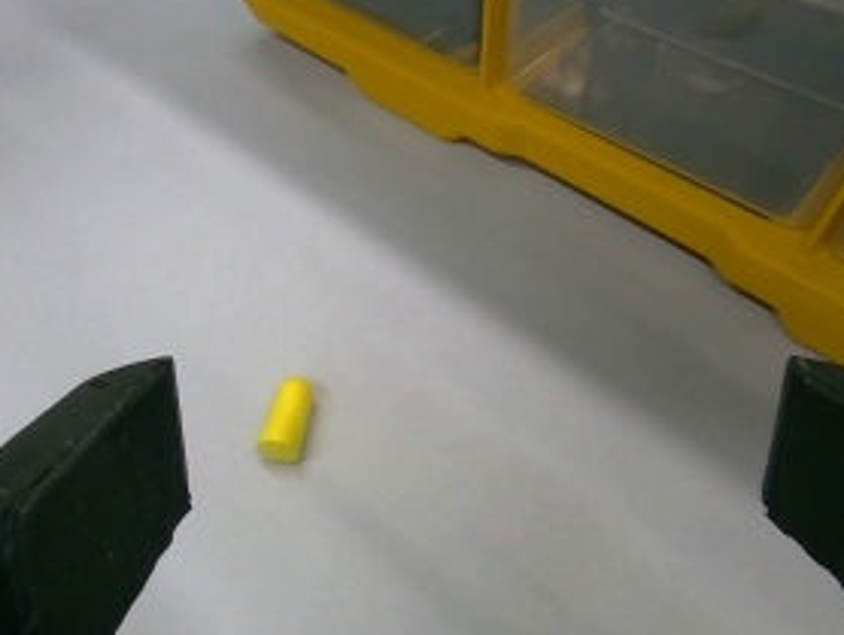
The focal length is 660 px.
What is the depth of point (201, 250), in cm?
23.5
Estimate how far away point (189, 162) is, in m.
0.262
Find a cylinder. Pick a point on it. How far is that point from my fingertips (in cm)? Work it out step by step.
Where the fingertips would meet: at (466, 381), depth ~ 11.2 cm
Cylinder: at (286, 420), depth ~ 18.4 cm
Forward = object depth - fingertip depth = 18.4 - 11.2 = 7.2 cm
Right of the fingertips ~ -4.4 cm
Down from the fingertips ~ 1.5 cm
Total distance = sqrt(forward**2 + right**2 + down**2) = sqrt(7.2**2 + (-4.4)**2 + 1.5**2) = 8.6 cm
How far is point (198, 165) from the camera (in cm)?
26.1
